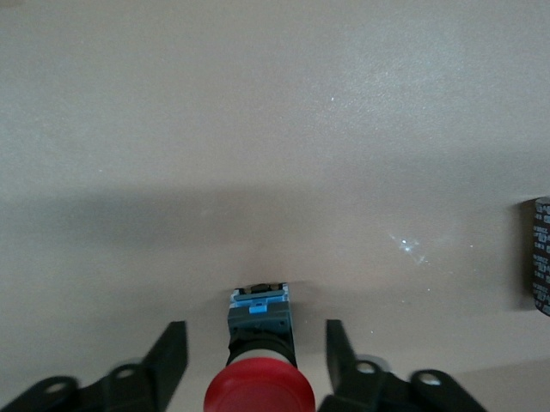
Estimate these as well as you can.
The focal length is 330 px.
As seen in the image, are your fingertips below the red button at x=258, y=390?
No.
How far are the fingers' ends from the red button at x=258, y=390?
It measures 5.6 cm.
